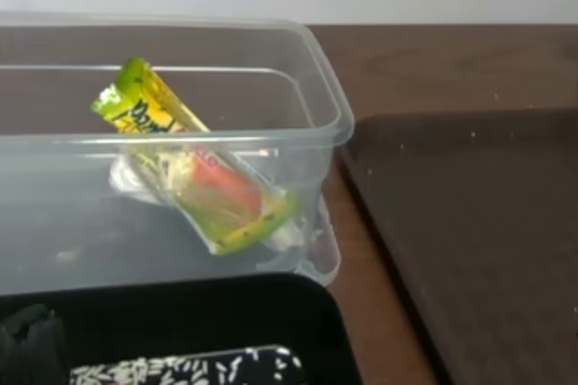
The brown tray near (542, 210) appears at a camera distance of 39.8 cm.
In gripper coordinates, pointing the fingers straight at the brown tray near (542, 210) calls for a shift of 15.1 cm to the right and 15.6 cm down.
